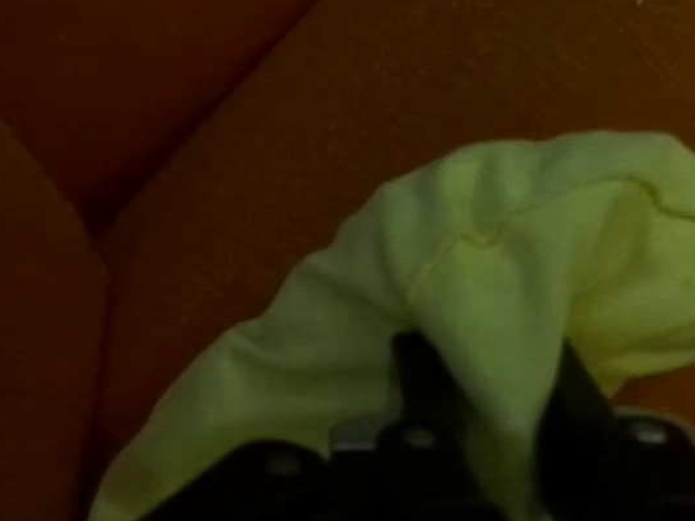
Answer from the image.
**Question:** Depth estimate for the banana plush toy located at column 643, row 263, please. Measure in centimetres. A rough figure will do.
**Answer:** about 17 cm

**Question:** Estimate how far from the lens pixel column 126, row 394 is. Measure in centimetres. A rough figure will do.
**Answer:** about 24 cm

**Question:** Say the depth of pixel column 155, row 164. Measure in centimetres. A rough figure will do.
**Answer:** about 41 cm

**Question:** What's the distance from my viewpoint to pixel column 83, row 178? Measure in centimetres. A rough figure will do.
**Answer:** about 40 cm

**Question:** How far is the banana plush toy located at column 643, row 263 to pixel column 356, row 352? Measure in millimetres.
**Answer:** about 52 mm

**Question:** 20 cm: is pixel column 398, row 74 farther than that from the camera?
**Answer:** yep

